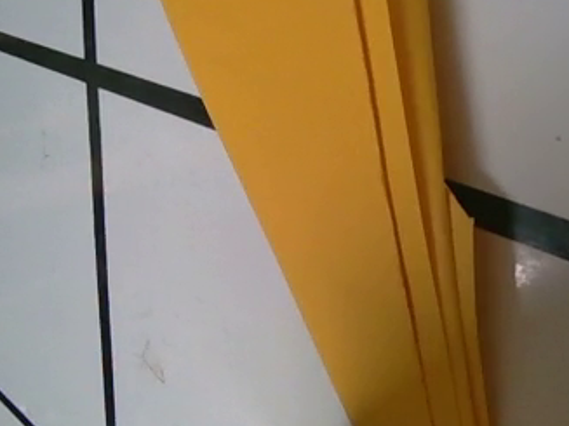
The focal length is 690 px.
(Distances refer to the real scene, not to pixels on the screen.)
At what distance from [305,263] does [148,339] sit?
50 mm

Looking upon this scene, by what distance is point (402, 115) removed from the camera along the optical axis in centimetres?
7.3

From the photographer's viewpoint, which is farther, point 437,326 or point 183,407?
point 183,407

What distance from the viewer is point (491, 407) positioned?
0.247ft

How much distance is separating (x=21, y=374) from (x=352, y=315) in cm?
12.4

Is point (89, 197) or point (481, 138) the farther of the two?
point (89, 197)

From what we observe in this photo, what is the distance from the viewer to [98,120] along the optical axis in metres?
0.12

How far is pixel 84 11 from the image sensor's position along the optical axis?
11.6 centimetres

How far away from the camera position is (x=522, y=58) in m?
0.06

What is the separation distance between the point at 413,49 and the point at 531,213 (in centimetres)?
2.1

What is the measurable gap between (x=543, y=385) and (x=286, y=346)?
0.131 feet

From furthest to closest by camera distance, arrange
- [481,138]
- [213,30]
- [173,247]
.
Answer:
[173,247], [213,30], [481,138]

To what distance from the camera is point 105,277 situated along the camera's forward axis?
0.439ft

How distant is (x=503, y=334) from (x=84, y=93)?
0.277 ft

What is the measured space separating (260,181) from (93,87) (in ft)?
0.15

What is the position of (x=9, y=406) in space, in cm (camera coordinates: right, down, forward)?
(-7.6, 5.3, 19.3)

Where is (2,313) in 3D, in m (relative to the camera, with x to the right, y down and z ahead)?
(-0.071, 0.026, 0.178)

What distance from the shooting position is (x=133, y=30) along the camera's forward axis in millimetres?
108

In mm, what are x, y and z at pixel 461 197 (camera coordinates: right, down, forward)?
(19, -2, 72)

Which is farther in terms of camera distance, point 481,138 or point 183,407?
point 183,407

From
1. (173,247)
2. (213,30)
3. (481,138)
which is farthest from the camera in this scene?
(173,247)

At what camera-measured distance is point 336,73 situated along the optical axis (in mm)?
78

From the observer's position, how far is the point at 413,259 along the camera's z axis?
0.08 m
